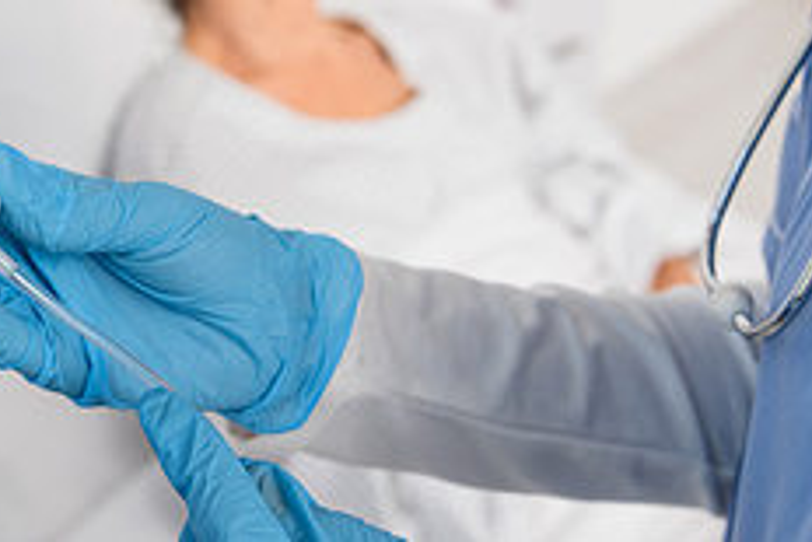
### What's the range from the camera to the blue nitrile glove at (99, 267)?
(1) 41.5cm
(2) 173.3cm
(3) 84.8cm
(1) 41.5cm

